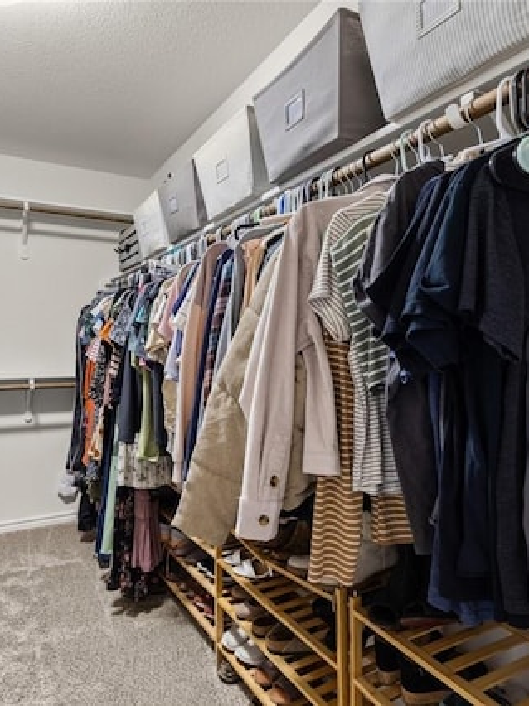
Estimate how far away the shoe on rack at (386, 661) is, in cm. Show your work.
Endpoints: (383, 640), (387, 684)
Real span ≈ 10.2 cm
Span in pixels = sqrt((387 - 383)^2 + (684 - 640)^2) = 44 px
Focal length ≈ 480 px
Depth = focal length * real span / span in pixels = 480 * 10.2 / 44 = 111.3 cm
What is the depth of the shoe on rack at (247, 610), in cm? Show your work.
Endpoints: (233, 610), (265, 610)
Real span ≈ 10.5 cm
Span in pixels = 265 - 233 = 32 px
Depth = focal length * real span / span in pixels = 480 * 10.5 / 32 = 157.5 cm
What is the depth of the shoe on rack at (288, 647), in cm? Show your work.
Endpoints: (267, 649), (307, 645)
Real span ≈ 11.9 cm
Span in pixels = sqrt((307 - 267)^2 + (649 - 645)^2) = 40 px
Depth = focal length * real span / span in pixels = 480 * 11.9 / 40 = 142.8 cm
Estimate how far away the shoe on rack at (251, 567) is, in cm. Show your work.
Endpoints: (237, 564), (269, 577)
Real span ≈ 10.8 cm
Span in pixels = sqrt((269 - 237)^2 + (577 - 564)^2) = 35 px
Depth = focal length * real span / span in pixels = 480 * 10.8 / 35 = 148.1 cm
